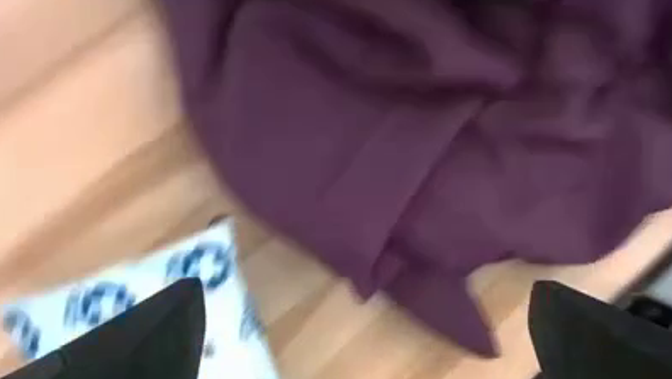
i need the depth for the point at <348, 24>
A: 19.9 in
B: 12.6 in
B
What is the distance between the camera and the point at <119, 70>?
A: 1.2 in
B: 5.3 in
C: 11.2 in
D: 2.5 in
C
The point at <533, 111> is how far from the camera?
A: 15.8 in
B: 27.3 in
A
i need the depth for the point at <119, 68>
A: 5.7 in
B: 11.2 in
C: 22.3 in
B
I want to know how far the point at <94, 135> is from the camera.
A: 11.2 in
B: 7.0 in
A
